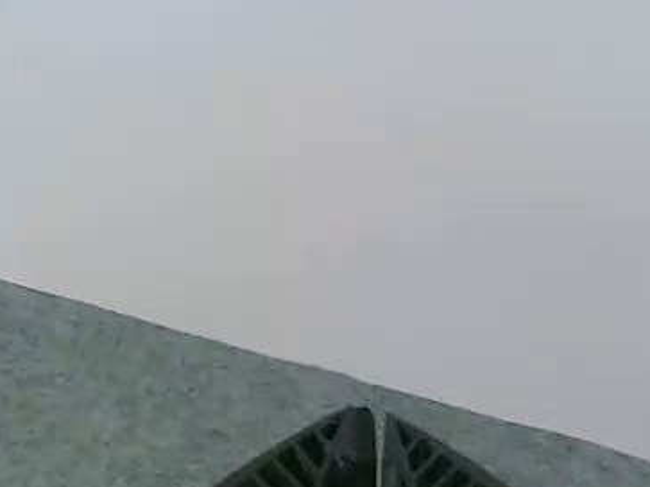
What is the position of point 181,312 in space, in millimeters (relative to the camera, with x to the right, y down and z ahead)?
(-108, 53, 629)

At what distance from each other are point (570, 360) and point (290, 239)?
23.8 centimetres

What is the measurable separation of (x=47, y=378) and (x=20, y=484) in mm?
88

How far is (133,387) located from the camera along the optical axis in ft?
1.893

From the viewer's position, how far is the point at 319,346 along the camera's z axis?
63.2 centimetres

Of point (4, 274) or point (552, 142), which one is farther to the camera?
point (4, 274)

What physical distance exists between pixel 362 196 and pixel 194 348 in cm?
18.2

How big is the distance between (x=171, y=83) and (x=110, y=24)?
1.84 inches

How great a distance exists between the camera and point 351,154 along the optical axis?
0.543 meters

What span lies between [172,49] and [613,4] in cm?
26.7

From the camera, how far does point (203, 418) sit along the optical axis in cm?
57.1

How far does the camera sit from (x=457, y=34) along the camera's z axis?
1.615 ft

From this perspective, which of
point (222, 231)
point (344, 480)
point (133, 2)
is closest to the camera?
point (344, 480)

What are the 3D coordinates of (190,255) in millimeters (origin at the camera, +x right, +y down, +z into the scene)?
(-96, 9, 600)

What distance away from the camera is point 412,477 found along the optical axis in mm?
113

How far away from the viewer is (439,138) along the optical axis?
0.528 meters

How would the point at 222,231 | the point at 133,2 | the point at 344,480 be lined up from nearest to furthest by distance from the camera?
the point at 344,480, the point at 133,2, the point at 222,231

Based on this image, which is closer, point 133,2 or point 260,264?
point 133,2

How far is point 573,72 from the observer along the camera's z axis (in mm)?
494

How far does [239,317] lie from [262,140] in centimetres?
15.0

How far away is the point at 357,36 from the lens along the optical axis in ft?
1.645

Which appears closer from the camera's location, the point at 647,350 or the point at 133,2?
the point at 133,2

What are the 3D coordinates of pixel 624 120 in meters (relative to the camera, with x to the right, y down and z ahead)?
(0.191, -0.079, 0.506)
